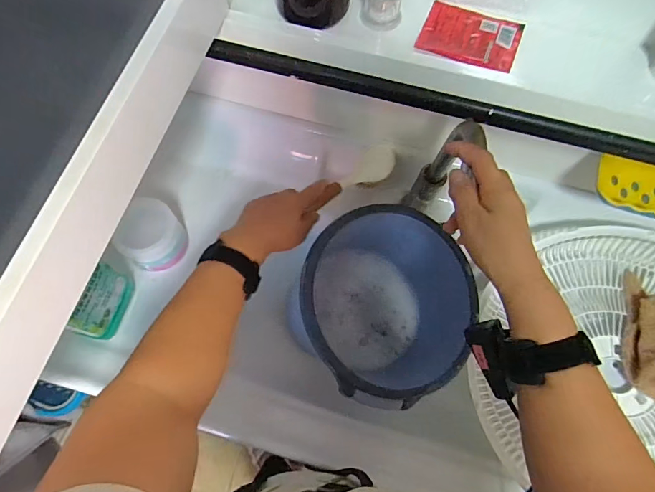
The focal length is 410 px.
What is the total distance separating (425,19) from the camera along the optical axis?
0.389 meters

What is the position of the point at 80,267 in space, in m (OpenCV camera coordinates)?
(-0.173, 0.015, 0.278)

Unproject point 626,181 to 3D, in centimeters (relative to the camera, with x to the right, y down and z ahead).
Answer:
(35.3, -7.5, 49.4)

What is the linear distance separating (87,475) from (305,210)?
0.336m

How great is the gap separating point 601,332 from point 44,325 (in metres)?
0.650

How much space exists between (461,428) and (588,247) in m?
0.315

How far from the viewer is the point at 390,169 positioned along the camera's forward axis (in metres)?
0.596

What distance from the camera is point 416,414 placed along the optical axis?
1.916 feet

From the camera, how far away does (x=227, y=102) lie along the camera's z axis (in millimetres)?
622

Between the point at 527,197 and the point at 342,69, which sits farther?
the point at 527,197

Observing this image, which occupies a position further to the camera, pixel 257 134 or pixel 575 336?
pixel 257 134

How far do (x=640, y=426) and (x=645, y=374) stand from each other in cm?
7.0

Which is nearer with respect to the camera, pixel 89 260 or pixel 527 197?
pixel 89 260

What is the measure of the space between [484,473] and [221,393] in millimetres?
377

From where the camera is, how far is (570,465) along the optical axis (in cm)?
30.3

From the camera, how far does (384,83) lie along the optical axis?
400 millimetres

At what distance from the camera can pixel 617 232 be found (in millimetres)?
568

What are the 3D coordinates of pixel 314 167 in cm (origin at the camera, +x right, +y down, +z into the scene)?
(-2.2, -13.0, 67.8)

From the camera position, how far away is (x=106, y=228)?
295 millimetres

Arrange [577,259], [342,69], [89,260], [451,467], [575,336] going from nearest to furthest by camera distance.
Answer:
1. [89,260]
2. [575,336]
3. [342,69]
4. [451,467]
5. [577,259]

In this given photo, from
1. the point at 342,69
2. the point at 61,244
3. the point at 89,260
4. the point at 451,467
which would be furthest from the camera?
the point at 451,467

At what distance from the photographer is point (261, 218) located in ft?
1.466

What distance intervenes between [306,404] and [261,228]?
0.933ft
